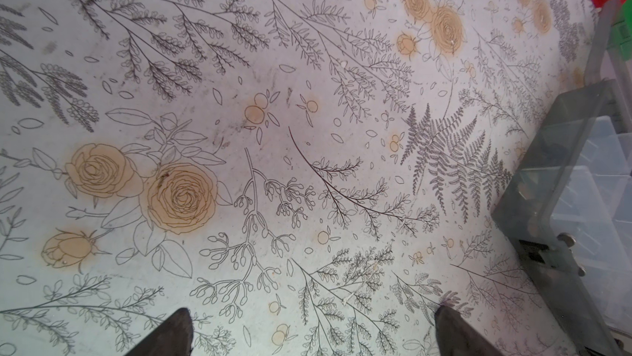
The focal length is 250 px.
Prompt: How far apart are the fingertips and the smoky-grey organizer box at pixel [580, 213] (millimetres)? Leave out the unit.
Response: 315

